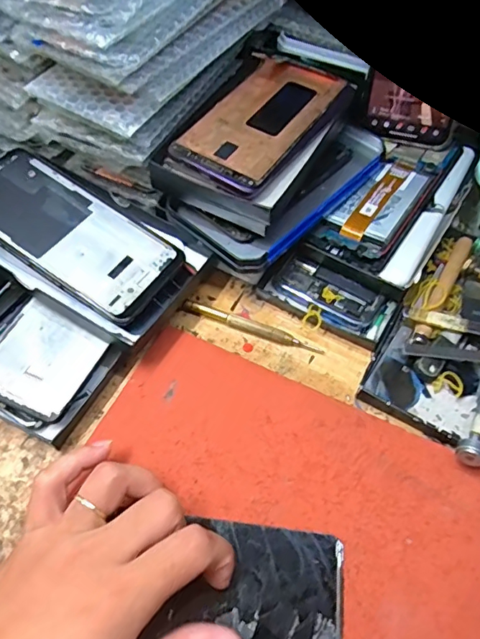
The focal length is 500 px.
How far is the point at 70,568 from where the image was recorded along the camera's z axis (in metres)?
0.23

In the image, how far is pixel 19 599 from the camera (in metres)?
0.23

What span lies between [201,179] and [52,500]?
0.22m

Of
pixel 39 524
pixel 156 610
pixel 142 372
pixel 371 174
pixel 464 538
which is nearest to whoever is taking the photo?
pixel 156 610

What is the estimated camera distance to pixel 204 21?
355mm

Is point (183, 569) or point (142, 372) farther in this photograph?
point (142, 372)

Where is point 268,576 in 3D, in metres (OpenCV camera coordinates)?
(0.016, 0.141, 0.276)

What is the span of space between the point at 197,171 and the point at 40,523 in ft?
0.78

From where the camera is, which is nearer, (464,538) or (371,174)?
(464,538)

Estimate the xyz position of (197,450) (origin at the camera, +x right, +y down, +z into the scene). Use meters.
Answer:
(-0.026, 0.082, 0.315)

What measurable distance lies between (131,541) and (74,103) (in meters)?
0.27

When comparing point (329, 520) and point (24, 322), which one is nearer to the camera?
point (329, 520)

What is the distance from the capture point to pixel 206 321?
0.37 m

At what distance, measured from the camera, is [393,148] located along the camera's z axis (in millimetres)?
422

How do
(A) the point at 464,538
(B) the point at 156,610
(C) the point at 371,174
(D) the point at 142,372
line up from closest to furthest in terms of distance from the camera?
(B) the point at 156,610, (A) the point at 464,538, (D) the point at 142,372, (C) the point at 371,174

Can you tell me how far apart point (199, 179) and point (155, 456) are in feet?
0.62

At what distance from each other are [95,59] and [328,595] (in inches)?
13.21

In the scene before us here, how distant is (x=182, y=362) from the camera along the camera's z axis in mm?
351

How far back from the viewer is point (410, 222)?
14.89 inches

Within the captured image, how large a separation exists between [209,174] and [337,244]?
104 millimetres

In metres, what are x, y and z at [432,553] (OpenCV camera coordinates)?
(0.109, 0.133, 0.285)

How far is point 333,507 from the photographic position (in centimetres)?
29.8

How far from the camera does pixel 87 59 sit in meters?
0.30
